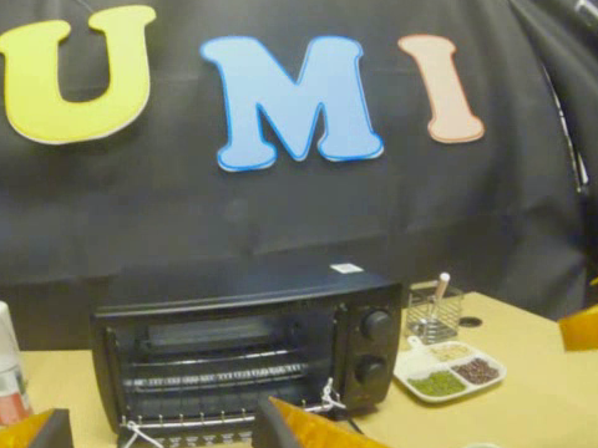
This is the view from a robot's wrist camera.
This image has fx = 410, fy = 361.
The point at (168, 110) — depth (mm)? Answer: 742
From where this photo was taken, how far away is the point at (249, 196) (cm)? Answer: 79.4
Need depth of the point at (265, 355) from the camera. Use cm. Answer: 56.5
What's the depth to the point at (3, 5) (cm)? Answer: 62.0
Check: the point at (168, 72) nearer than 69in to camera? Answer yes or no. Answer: yes
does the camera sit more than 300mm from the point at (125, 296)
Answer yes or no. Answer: yes
